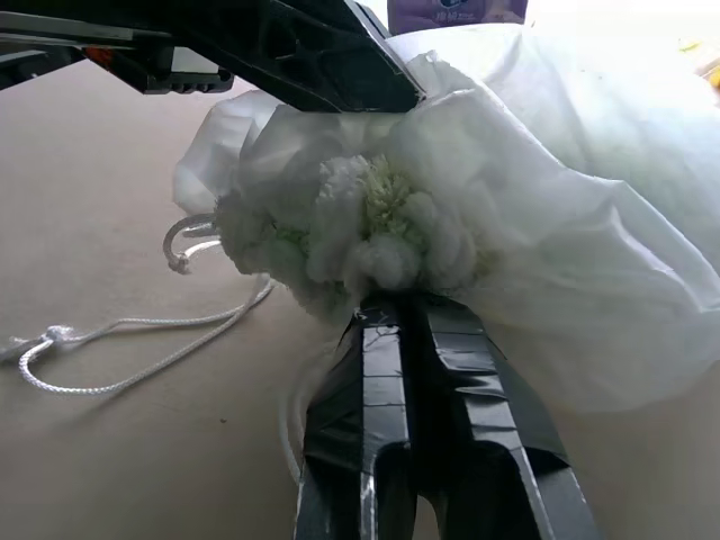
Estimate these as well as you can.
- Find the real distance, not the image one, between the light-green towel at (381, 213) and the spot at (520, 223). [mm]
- Approx. 28 millimetres.
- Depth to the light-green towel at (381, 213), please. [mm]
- Approx. 90 millimetres.
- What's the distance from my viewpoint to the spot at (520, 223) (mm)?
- Approx. 89 millimetres.
